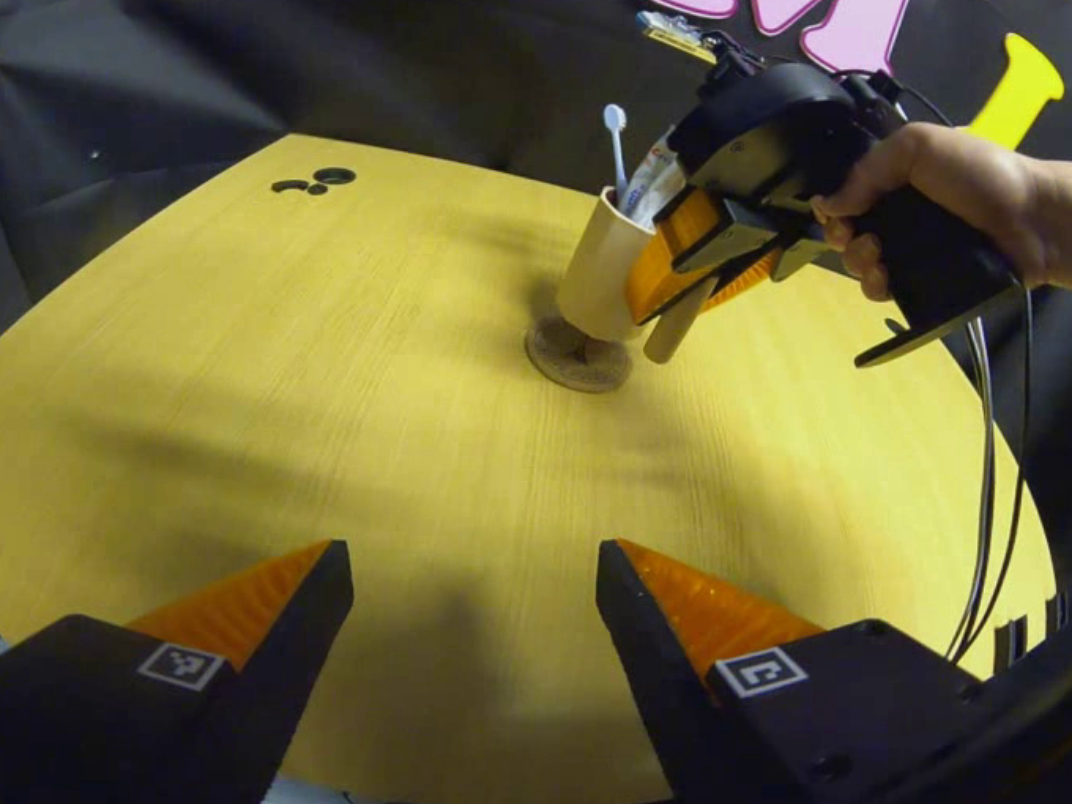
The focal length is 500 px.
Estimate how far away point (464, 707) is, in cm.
17.0
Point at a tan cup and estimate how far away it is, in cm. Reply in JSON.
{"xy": [614, 235], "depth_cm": 30.2}
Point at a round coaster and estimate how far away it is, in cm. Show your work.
Pixel: (579, 361)
Endpoints: (525, 336), (625, 378)
Span in pixels = sqrt((625 - 525)^2 + (378 - 336)^2) = 108 px
Actual span ≈ 8.8 cm
Depth = focal length * actual span / span in pixels = 500 * 8.8 / 108 = 40.7 cm
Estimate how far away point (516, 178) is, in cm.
69.0
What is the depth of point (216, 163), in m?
0.639
